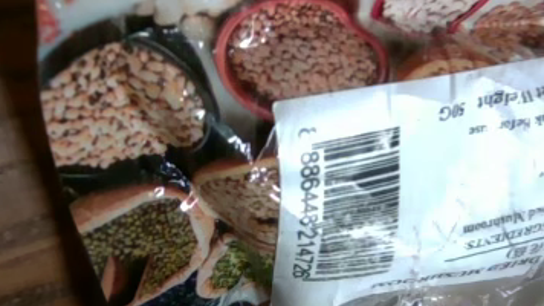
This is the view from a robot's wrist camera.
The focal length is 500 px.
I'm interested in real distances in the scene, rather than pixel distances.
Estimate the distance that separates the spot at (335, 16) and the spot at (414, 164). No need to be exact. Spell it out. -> Two centimetres
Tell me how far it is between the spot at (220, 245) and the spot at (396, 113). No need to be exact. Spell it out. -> Three centimetres
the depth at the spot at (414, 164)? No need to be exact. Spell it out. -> Seven centimetres
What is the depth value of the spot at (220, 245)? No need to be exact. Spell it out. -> Seven centimetres
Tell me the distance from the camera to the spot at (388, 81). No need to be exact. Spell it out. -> Seven centimetres
